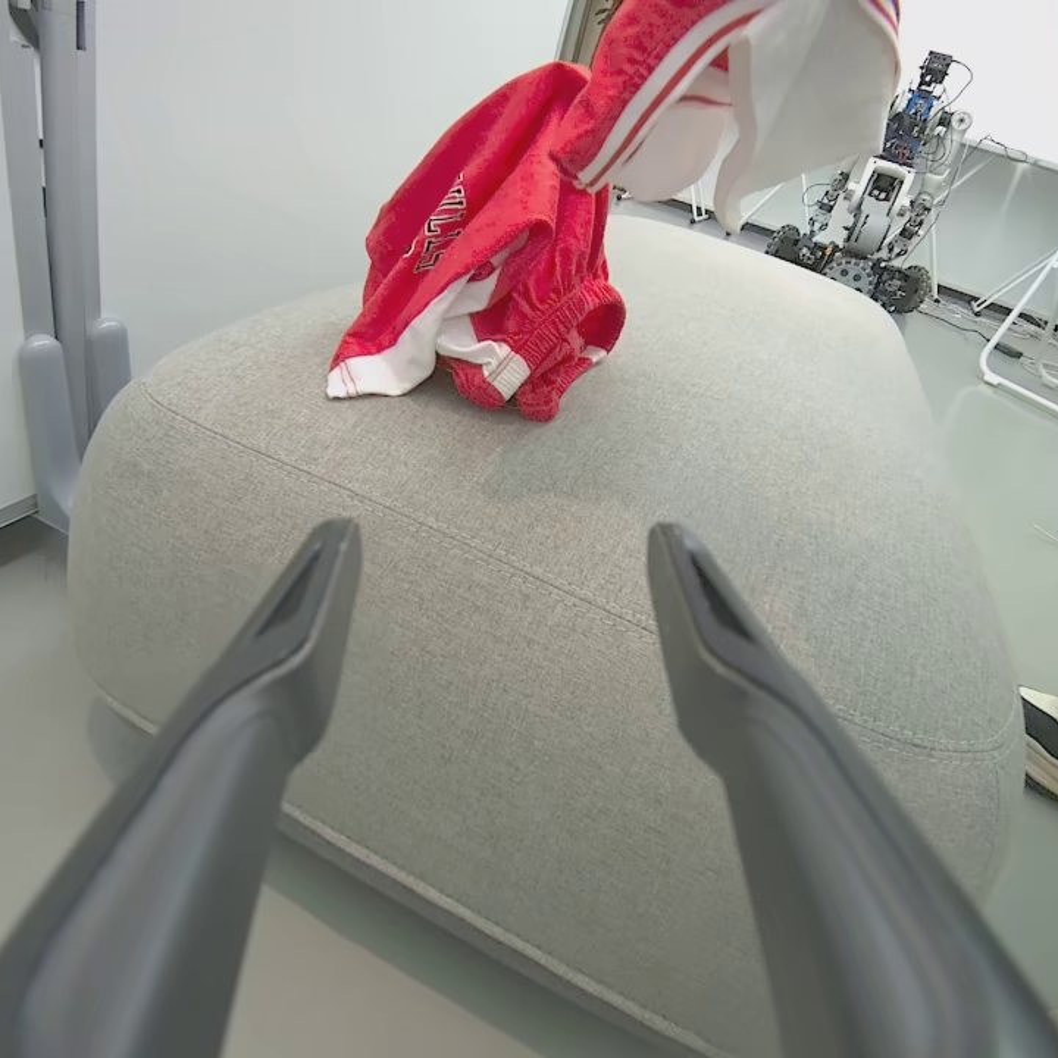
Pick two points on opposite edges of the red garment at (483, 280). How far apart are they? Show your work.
True span ~ 16.5 cm
Endpoints: (470, 399), (507, 83)
Span in the image = sqrt((507 - 470)**2 + (399 - 83)**2) = 318 px
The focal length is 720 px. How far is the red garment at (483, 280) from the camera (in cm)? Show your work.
Depth = focal length * true span / span in the image = 720 * 16.5 / 318 = 37.4 cm
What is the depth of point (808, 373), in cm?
59.4
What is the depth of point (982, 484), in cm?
157.0
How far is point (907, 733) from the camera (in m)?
0.32
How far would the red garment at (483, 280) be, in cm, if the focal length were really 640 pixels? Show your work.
Depth = focal length * true span / span in the image = 640 * 16.5 / 318 = 33.2 cm
